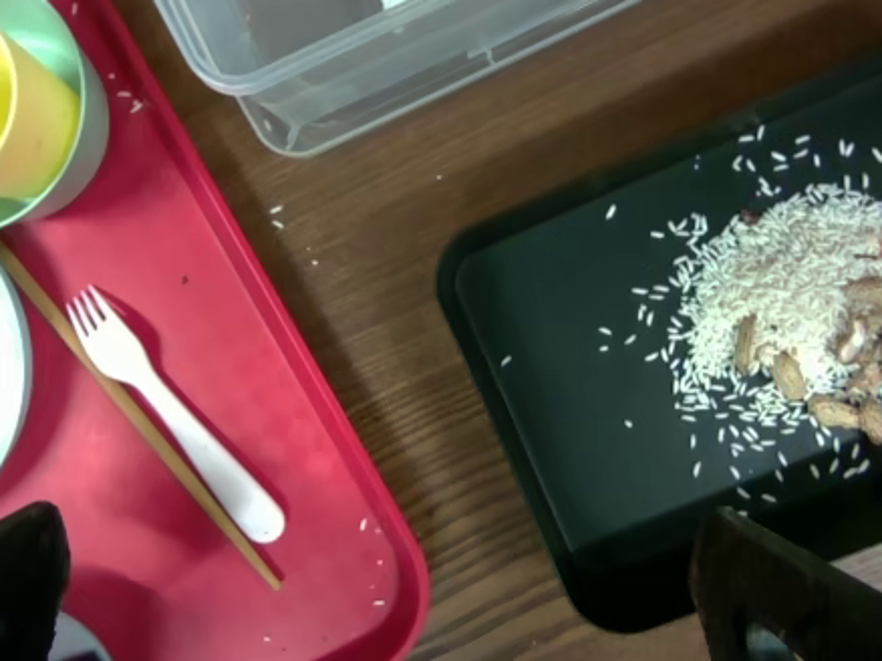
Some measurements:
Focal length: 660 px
Which direction must the red serving tray at x=172, y=599 be moved, horizontally, to be centred in the photograph?
right
Would the fingertips undershoot the red serving tray at x=172, y=599 if the gripper advanced 20 centimetres?
no
